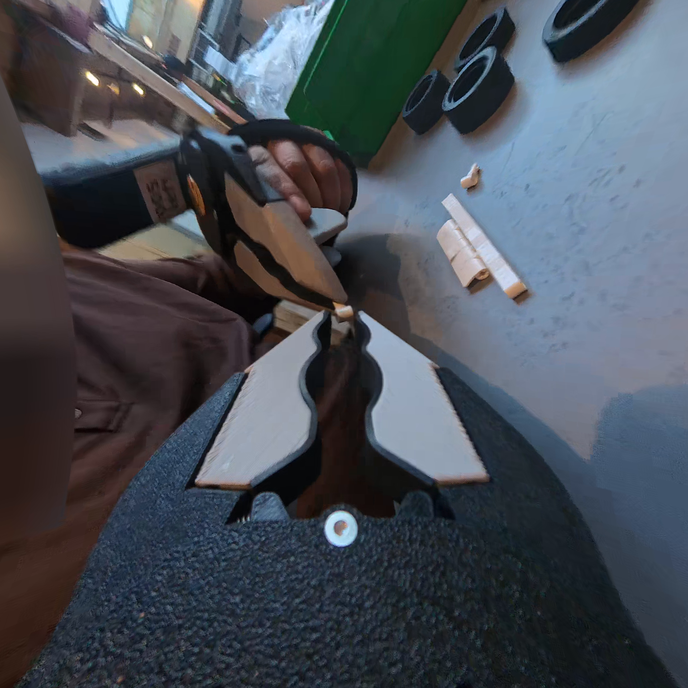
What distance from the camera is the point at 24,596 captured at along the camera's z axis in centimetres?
16.4

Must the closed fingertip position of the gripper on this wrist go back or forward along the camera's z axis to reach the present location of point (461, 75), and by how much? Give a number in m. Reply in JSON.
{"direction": "forward", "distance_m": 0.060}

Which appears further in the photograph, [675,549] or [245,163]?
[245,163]

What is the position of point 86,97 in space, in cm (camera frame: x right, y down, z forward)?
(-352.5, -337.8, 395.3)

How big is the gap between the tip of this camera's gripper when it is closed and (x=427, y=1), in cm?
36.7

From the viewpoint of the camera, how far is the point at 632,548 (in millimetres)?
85

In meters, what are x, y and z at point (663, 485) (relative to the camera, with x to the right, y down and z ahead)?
(0.093, 0.041, 0.084)

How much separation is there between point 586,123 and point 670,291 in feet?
0.338

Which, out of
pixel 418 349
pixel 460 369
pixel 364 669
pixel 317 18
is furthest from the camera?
pixel 317 18

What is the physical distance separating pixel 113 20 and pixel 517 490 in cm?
701.1

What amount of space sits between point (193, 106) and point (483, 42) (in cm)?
536.9

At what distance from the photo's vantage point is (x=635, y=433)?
3.63 inches

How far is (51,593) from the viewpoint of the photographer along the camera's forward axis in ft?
0.549

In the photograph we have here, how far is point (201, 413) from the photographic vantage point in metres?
0.080

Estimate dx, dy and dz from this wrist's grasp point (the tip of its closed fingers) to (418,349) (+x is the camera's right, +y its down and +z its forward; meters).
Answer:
(0.047, 0.017, 0.029)

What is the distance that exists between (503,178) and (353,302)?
0.144 m

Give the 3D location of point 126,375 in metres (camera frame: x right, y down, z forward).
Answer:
(-0.191, 0.028, 0.254)

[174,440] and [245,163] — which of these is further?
[245,163]

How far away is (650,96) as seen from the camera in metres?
0.123

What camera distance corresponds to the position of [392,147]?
0.324 metres

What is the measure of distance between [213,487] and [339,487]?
209mm

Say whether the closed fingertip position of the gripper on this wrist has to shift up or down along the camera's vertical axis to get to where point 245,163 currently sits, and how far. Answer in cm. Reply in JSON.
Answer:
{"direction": "up", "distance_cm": 8.2}

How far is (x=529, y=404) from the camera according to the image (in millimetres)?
120

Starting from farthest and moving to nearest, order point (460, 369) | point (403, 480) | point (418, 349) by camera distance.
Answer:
point (418, 349), point (460, 369), point (403, 480)

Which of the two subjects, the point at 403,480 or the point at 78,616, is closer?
the point at 78,616

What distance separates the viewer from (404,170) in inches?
11.09

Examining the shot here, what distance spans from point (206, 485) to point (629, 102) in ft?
0.725
